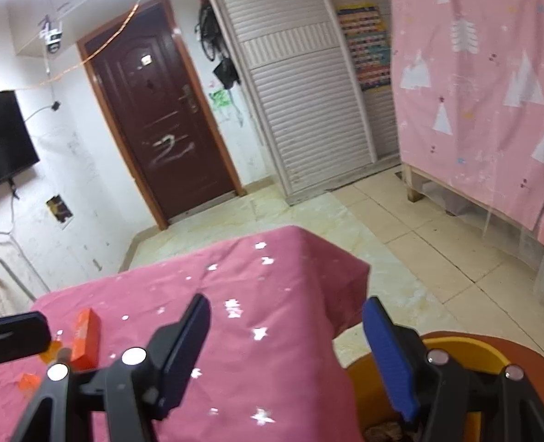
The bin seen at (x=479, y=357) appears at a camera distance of 22 cm.
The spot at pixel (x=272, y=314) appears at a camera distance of 23 cm.
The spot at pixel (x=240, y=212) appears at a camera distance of 233 cm.
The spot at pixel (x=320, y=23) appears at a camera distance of 158 cm.
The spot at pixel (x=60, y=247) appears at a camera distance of 143 cm.
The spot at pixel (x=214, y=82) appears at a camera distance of 217 cm.
